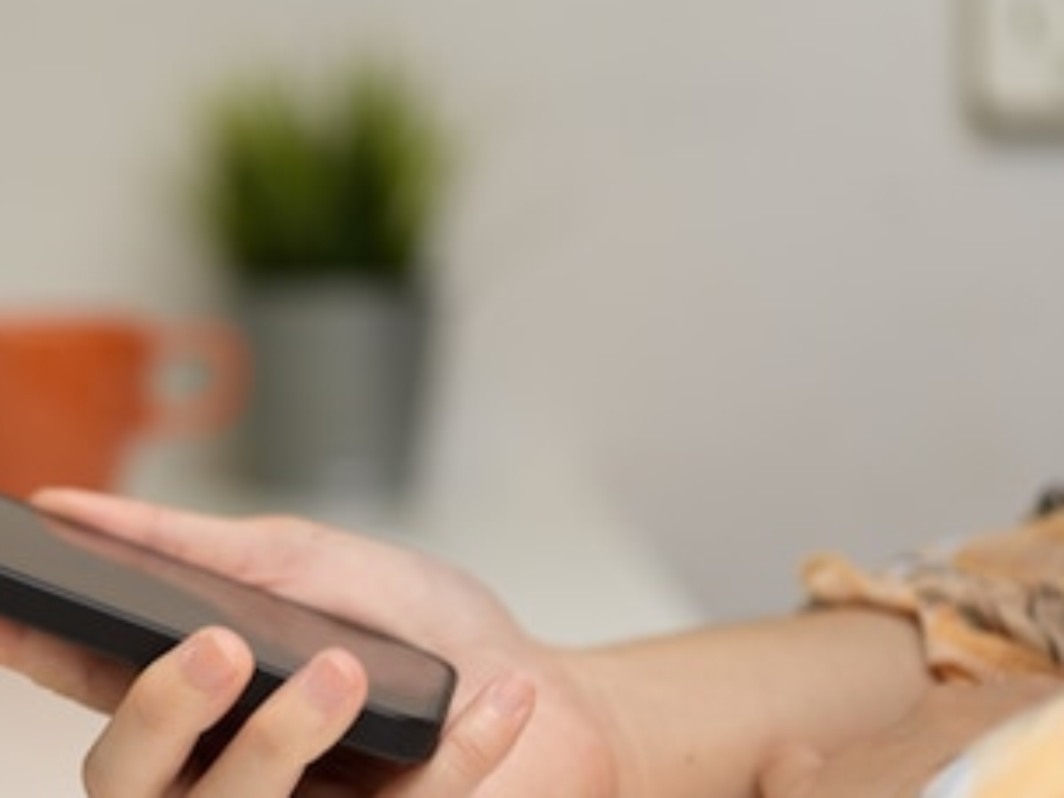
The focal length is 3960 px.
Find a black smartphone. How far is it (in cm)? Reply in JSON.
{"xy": [61, 575], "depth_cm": 78.6}
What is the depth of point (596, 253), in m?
1.375
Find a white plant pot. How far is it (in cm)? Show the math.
Location: (334, 386)
Opposite edges: (330, 278), (337, 495)
Apparent span = sqrt((337 - 330)^2 + (495 - 278)^2) = 217 px
True span ≈ 7.3 cm
Distance = focal length * true span / apparent span = 3960 * 7.3 / 217 = 133.2 cm
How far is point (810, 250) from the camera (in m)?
1.360
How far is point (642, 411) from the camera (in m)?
1.378
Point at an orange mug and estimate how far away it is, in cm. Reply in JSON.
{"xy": [57, 390], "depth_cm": 119.1}
